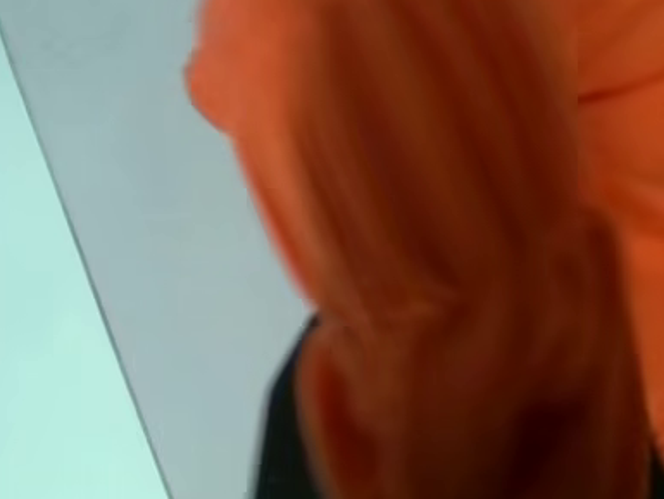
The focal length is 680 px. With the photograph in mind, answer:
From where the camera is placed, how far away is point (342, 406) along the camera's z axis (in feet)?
0.253

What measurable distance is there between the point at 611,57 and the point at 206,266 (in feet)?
0.584

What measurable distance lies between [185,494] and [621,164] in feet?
0.699

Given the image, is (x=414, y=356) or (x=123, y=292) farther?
(x=123, y=292)

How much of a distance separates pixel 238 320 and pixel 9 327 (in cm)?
13.3

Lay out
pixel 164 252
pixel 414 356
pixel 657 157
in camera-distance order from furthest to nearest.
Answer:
1. pixel 164 252
2. pixel 657 157
3. pixel 414 356

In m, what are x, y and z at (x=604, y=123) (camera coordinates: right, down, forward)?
(0.074, -0.035, 0.183)

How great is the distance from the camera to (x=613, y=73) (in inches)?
7.15

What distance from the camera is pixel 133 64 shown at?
0.316 meters

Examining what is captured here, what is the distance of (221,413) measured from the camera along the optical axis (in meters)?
0.281

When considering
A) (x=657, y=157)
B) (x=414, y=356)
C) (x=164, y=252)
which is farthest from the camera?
(x=164, y=252)

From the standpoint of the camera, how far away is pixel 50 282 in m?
0.328

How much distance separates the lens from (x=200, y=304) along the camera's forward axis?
28.9 centimetres

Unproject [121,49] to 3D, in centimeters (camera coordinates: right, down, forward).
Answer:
(-9.9, -9.5, 32.0)

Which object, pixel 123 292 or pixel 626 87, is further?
pixel 123 292

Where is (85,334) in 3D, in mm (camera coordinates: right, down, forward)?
(-112, 38, 316)

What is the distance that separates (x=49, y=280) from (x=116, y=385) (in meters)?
0.064

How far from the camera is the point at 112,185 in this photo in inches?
12.43

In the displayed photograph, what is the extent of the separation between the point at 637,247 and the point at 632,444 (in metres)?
0.118

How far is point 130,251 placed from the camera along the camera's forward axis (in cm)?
30.8

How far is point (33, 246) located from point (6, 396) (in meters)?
0.073

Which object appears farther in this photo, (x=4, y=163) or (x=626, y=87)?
(x=4, y=163)

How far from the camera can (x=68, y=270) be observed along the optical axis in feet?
1.062
